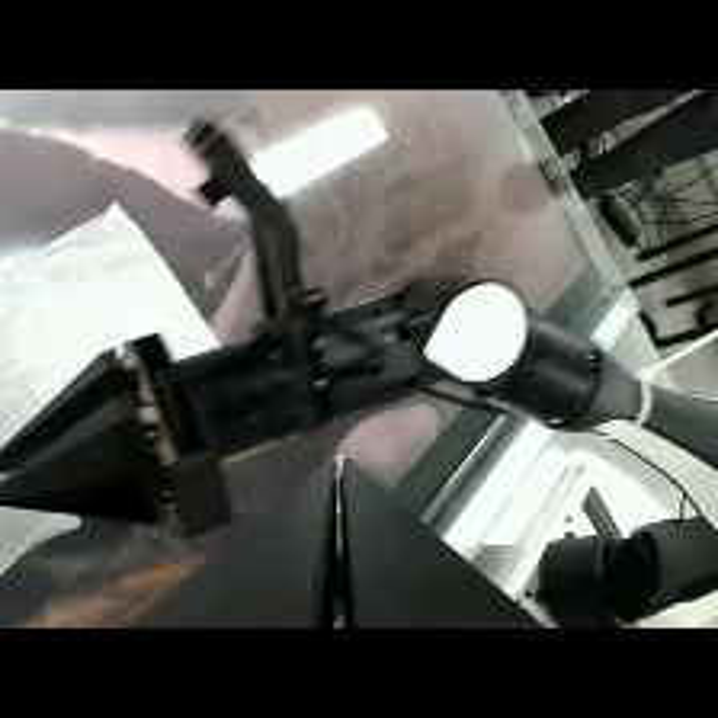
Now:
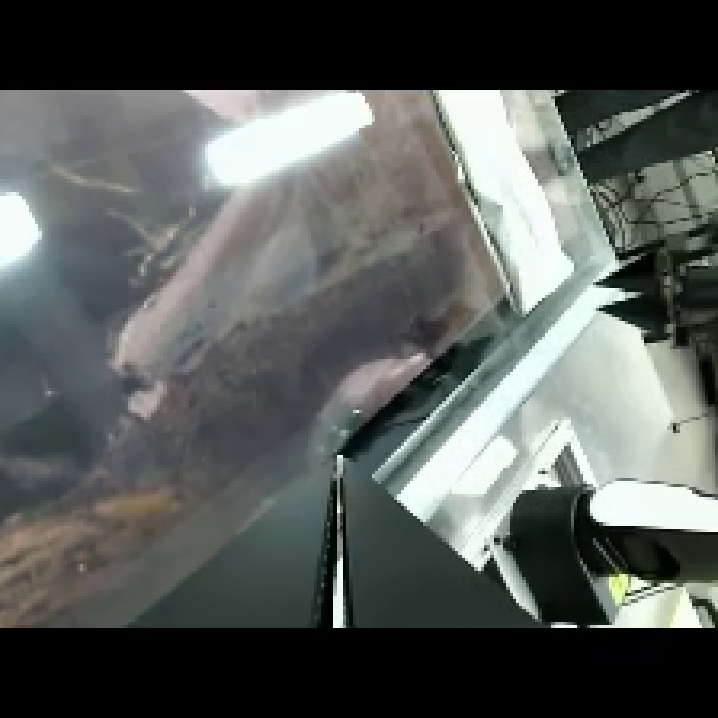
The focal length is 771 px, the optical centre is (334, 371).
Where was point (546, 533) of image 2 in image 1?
[575, 583]
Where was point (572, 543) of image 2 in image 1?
[600, 592]
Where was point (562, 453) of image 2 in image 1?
[587, 497]
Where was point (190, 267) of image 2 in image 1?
hidden
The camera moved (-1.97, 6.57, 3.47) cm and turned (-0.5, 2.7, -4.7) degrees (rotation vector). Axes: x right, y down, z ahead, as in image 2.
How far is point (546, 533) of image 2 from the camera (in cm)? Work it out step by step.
Same point in image 1: (575, 583)
Lens distortion: small
With the camera's turn undone = (575, 583) rotated by (0.5, -2.7, 4.7) degrees = (518, 590)
Shift in y = 590 − 533 = 57 px
Pixels from centre = 590 − 371 = 219 px
Depth = (focal length × move down − pixels from centre × move ahead) / shift = (771 × 6.57 − 219 × 3.47) / 57 = (5065.47 − 759.93) / 57 = 4305.54 / 57 = 75.5 cm
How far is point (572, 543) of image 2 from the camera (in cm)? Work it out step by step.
Same point in image 1: (600, 592)
Lens distortion: small
With the camera's turn undone = (600, 592) rotated by (0.5, -2.7, 4.7) degrees = (541, 601)
Shift in y = 601 − 543 = 58 px
Pixels from centre = 601 − 371 = 230 px
Depth = (focal length × move down − pixels from centre × move ahead) / shift = (771 × 6.57 − 230 × 3.47) / 58 = (5065.47 − 798.1) / 58 = 4267.37 / 58 = 73.6 cm
